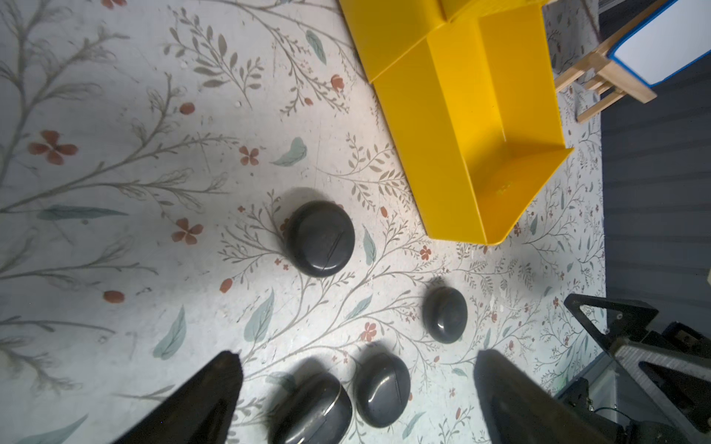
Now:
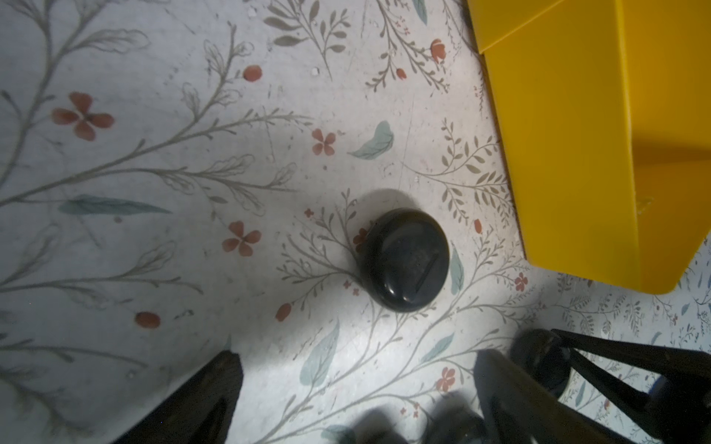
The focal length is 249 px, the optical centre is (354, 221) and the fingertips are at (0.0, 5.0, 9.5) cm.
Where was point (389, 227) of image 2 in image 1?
[304, 214]
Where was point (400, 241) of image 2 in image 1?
[312, 224]
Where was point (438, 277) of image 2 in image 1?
[345, 249]
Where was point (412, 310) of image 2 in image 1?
[329, 277]
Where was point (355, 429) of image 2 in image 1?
[295, 374]
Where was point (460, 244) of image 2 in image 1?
[370, 226]
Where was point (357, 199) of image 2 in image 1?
[280, 197]
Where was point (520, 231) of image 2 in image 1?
[419, 213]
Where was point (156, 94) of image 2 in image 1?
[110, 128]
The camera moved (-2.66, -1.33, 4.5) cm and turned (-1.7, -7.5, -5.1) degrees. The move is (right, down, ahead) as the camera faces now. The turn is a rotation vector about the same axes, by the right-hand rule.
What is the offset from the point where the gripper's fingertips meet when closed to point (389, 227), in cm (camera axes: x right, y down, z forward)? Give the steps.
Match in image 1: (304, 214)
Lens distortion: small
Corrected for the turn = (304, 214) rotated by (1.7, 7.5, 5.1) degrees = (338, 204)
Shift in x = 338 - 389 = -51 px
Pixels from centre = 338 - 354 = -16 px
Depth = (focal length * move right - pixels from centre * move ahead) / shift = (249 * (-2.66) - (-16) * 4.5) / (-51) = (-662.34 - (-72)) / (-51) = -590.34 / (-51) = 11.6 cm
Right of the camera = (x - centre x) * depth / focal length = (389 - 354) * 11.6 / 249 = 1.6 cm
Down from the camera = (y - centre y) * depth / focal length = (227 - 221) * 11.6 / 249 = 0.3 cm
Offset = (right, down, depth) - fingertips = (1.6, 0.3, 11.6) - (0.0, 5.0, 9.5) = (1.6, -4.7, 2.1) cm
Between the fingers? no
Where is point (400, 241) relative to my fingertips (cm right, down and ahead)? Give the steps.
Match in image 1: (312, 224)
Lens distortion: small
Corrected for the turn = (312, 224) rotated by (1.7, 7.5, 5.1) degrees = (345, 214)
Shift in x = 345 - 400 = -55 px
Pixels from centre = 345 - 354 = -9 px
Depth = (focal length * move right - pixels from centre * move ahead) / shift = (249 * (-2.66) - (-9) * 4.5) / (-55) = (-662.34 - (-40.5)) / (-55) = -621.84 / (-55) = 11.3 cm
Right of the camera = (x - centre x) * depth / focal length = (400 - 354) * 11.3 / 249 = 2.1 cm
Down from the camera = (y - centre y) * depth / focal length = (241 - 221) * 11.3 / 249 = 0.9 cm
Offset = (right, down, depth) - fingertips = (2.1, 0.9, 11.3) - (0.0, 5.0, 9.5) = (2.1, -4.1, 1.8) cm
Between the fingers? no
